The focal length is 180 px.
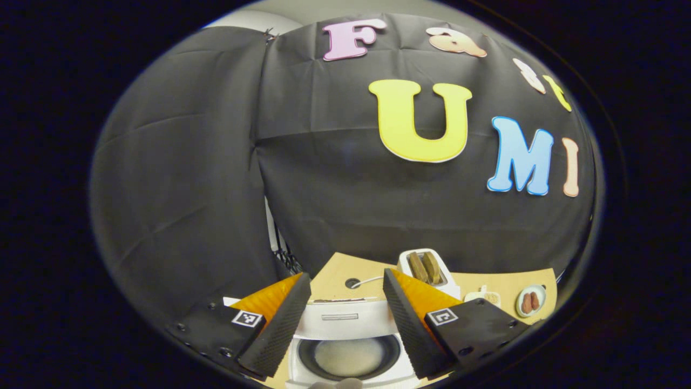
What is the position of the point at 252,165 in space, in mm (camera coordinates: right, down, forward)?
(-404, -160, 660)

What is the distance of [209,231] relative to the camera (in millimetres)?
498

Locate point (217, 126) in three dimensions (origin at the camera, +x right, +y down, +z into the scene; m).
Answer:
(-0.493, -0.310, 0.469)

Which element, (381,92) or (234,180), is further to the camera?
(234,180)

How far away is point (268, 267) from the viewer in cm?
76.1

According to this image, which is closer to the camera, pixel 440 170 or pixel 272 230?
pixel 440 170

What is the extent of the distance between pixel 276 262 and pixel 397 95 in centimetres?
105.3

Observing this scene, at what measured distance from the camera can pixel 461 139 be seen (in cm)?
43.6

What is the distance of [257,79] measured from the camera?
1.764 ft

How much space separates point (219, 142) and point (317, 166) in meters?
0.414

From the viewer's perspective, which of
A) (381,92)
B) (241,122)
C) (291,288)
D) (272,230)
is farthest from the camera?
(272,230)

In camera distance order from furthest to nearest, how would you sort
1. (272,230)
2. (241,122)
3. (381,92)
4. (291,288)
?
(272,230) > (241,122) > (381,92) > (291,288)

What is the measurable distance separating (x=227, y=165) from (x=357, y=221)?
58.1 cm

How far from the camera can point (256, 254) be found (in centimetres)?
70.2

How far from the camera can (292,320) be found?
0.275 ft

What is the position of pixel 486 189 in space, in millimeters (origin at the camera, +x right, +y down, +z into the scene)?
(499, -30, 461)

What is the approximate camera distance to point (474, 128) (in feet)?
1.326

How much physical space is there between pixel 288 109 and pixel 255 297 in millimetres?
703

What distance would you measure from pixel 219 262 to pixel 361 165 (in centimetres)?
72.5

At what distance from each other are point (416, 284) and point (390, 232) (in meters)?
0.552

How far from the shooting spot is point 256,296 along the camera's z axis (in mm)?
92

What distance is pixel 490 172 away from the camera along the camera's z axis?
1.425ft

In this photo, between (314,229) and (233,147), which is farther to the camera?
(314,229)
